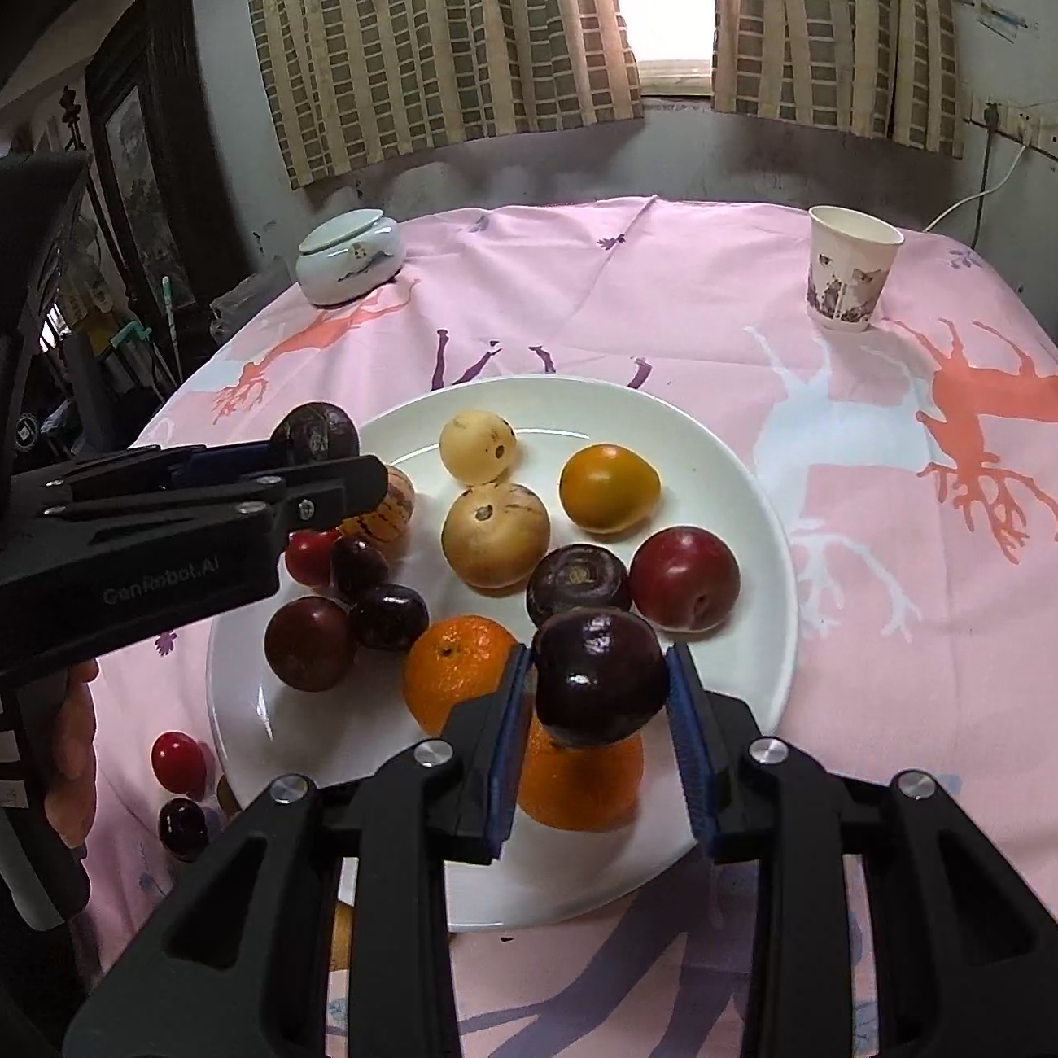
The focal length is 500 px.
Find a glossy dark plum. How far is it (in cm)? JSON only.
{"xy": [601, 674], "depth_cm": 10.8}
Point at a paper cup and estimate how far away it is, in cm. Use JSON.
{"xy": [854, 247], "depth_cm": 26.5}
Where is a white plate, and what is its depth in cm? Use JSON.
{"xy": [334, 736], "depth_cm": 17.5}
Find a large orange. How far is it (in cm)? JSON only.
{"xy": [456, 659], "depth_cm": 15.3}
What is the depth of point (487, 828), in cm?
6.4
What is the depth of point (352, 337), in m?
0.386
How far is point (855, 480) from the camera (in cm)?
23.1
